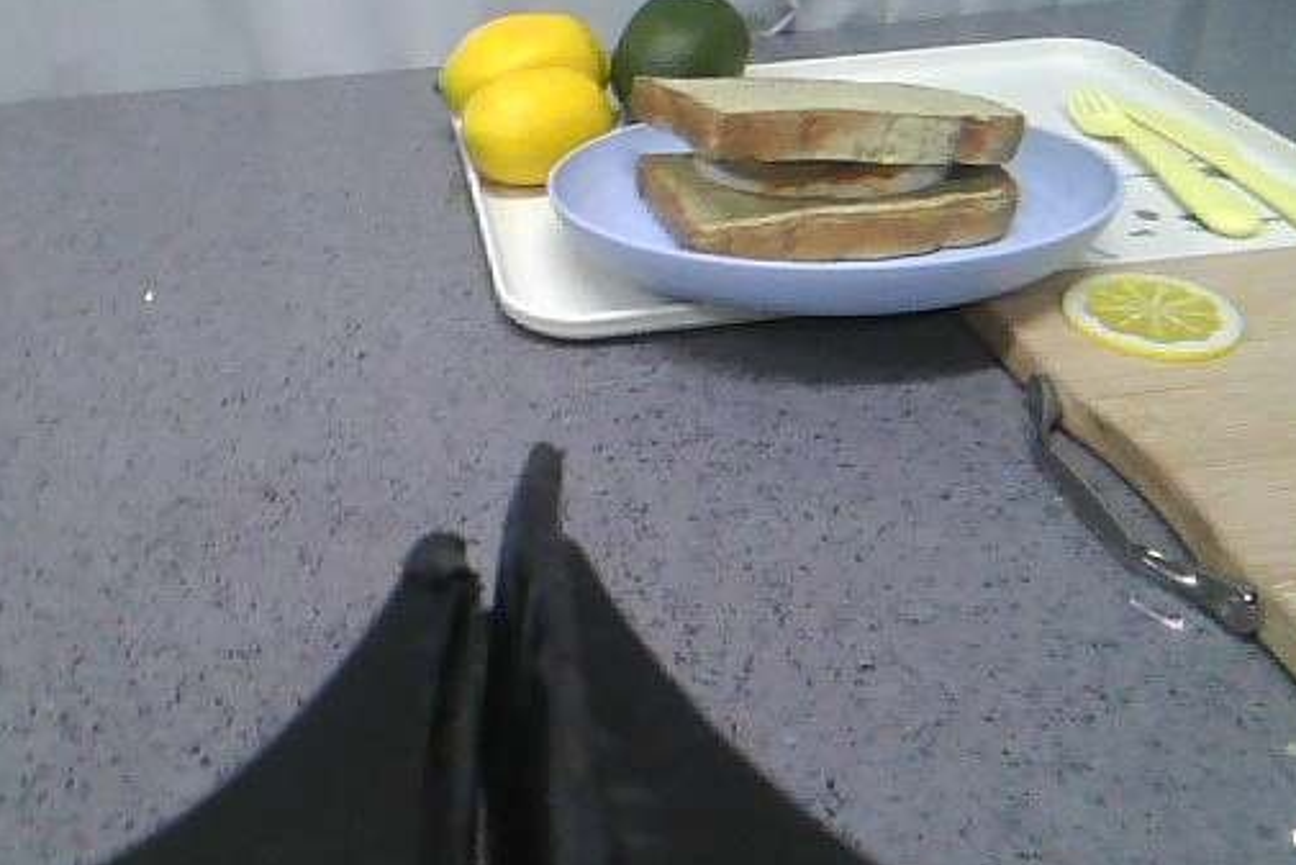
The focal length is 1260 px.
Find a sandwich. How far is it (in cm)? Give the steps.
Position in the image: (807, 168)
Opposite edges: (640, 169), (1004, 169)
Span in pixels = 1004 - 640 = 364 px
Actual span ~ 15.1 cm
Depth = focal length * actual span / span in pixels = 1260 * 15.1 / 364 = 52.3 cm
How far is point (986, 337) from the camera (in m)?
0.468
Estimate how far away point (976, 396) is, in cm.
44.3
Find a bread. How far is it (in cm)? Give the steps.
Position in the image: (966, 211)
Opposite edges: (648, 204), (1010, 218)
Span in pixels = sqrt((1010 - 648)**2 + (218 - 204)**2) = 362 px
Actual span ~ 14.3 cm
Depth = focal length * actual span / span in pixels = 1260 * 14.3 / 362 = 49.8 cm
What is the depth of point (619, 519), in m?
0.394
